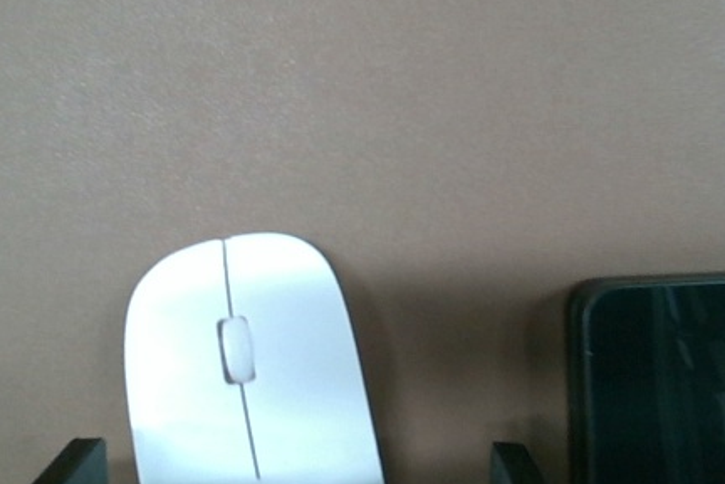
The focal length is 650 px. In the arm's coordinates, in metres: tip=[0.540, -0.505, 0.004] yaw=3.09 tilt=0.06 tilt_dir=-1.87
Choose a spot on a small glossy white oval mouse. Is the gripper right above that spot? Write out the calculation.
Small glossy white oval mouse: at (257, 432)
Going straight down, the gripper lands at: (300, 456)
Offset right in the picture ≈ -0.009 m
Offset up in the picture ≈ 0.009 m
Picture right, in the arm's axes = (cos(yaw), sin(yaw)) = (cos(3.09), sin(3.09)) = (-0.999, 0.052)
Picture up, in the arm's axes = (-sin(yaw), cos(yaw)) = (-0.052, -0.999)
Move = offset right * picture right + offset up * picture up = -0.009 * (-0.999, 0.052) + 0.009 * (-0.052, -0.999) = (0.009, -0.009) m
Goal = tip + move = (0.540, -0.505) + (0.009, -0.009) = (0.549, -0.514) m
Distance to move = sqrt(0.009^2 + (-0.009)^2) = 0.013 m
Lined up (within 0.02 m)? 0.013 < 0.02, so yes
